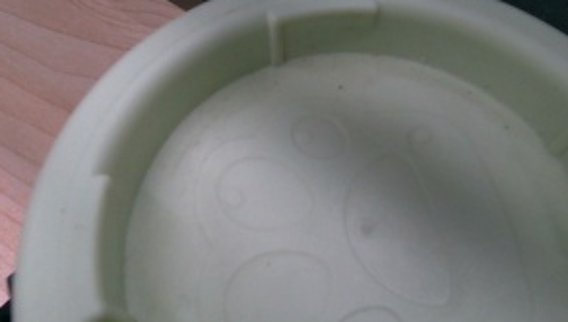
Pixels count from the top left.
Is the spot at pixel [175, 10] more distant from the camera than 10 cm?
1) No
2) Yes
2) Yes
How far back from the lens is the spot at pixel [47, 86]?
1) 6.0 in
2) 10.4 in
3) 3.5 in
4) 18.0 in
1) 6.0 in
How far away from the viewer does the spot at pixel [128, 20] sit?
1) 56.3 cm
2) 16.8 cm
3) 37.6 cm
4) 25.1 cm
2) 16.8 cm
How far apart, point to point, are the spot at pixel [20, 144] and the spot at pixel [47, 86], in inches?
1.0 in
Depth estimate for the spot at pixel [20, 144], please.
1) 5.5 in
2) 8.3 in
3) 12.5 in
1) 5.5 in
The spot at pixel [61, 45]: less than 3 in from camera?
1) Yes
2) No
2) No
